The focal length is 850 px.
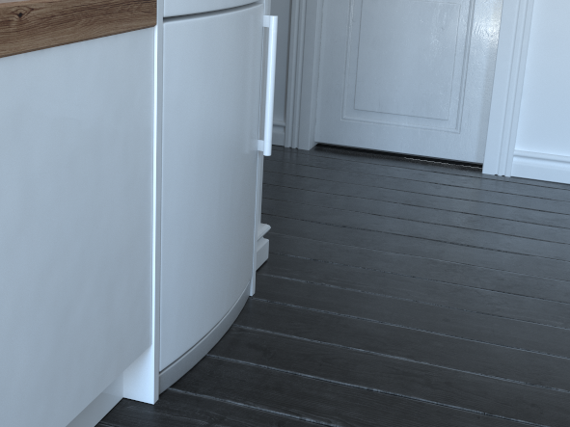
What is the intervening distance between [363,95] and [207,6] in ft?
7.20

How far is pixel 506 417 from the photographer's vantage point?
1.86 meters

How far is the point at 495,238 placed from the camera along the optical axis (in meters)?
2.94

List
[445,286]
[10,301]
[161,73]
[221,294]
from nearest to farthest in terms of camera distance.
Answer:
[10,301] → [161,73] → [221,294] → [445,286]

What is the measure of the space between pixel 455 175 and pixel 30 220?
2633 mm

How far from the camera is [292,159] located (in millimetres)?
3779

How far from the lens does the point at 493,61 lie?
3.64 metres

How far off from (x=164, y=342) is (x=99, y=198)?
47cm

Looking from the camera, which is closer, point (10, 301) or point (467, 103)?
point (10, 301)

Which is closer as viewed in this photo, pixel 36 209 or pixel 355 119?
pixel 36 209

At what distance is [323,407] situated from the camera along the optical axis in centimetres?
187

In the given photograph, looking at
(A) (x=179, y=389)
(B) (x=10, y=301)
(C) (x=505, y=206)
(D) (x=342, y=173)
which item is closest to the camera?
(B) (x=10, y=301)

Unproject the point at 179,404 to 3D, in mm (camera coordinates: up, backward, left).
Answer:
(-410, -1851, 226)

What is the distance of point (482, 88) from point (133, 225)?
2.43 meters

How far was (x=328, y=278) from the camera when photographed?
2539 mm

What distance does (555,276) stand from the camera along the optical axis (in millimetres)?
2646

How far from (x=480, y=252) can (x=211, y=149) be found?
126cm

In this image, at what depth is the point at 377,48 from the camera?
378 cm

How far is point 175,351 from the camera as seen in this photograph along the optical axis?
6.20 ft

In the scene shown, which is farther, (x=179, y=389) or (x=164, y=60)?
(x=179, y=389)

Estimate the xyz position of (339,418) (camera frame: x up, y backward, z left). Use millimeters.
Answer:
(-435, -1826, -115)

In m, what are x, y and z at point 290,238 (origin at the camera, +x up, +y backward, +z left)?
(-0.08, -2.84, -0.02)

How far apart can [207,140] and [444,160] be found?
2.33 m
